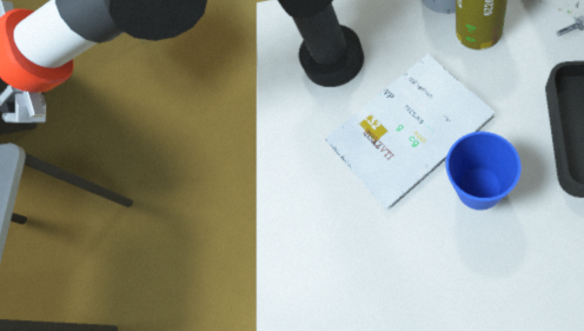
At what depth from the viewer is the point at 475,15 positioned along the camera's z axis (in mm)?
552

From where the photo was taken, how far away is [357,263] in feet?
1.901

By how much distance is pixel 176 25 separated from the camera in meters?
0.383

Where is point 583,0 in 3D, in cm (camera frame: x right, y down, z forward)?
(38.5, -21.7, 55.2)

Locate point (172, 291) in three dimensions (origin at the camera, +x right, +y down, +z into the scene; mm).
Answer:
(-338, 366, 1509)

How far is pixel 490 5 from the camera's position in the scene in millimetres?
528

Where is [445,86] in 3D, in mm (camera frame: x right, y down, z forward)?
(208, -106, 605)

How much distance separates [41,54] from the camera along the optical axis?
42.8cm

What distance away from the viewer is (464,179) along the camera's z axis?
1.855 ft

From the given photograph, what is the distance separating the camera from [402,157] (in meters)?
0.592

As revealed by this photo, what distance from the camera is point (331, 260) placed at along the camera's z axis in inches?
23.27

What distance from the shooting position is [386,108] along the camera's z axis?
622 millimetres
